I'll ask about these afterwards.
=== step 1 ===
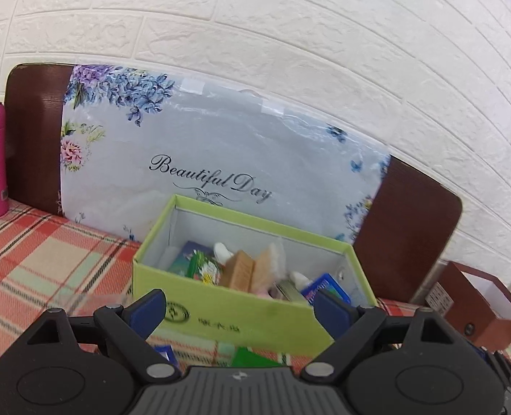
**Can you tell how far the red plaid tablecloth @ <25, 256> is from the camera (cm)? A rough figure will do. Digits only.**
26

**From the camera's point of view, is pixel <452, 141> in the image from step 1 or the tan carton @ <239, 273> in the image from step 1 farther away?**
pixel <452, 141> in the image from step 1

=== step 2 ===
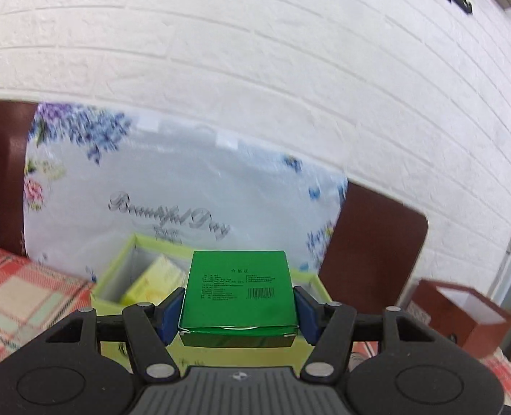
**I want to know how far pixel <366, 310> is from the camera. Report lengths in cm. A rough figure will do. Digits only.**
45

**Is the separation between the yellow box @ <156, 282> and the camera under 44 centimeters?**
yes

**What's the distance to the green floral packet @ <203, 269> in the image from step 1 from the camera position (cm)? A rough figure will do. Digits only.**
32

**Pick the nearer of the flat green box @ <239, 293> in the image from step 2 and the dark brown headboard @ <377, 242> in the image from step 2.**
flat green box

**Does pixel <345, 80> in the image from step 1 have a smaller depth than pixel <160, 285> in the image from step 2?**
no

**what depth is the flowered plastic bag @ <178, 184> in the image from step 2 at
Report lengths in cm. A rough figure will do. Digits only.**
34

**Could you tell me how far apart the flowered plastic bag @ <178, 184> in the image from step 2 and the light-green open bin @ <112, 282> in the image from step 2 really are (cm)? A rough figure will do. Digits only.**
15

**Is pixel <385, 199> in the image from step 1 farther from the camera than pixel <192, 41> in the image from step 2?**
yes

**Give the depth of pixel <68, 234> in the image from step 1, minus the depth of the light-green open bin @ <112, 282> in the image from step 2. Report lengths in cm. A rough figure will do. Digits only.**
9

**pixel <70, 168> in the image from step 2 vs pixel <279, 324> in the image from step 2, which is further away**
pixel <70, 168> in the image from step 2

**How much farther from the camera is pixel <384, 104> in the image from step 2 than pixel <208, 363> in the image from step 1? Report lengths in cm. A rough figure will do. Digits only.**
14

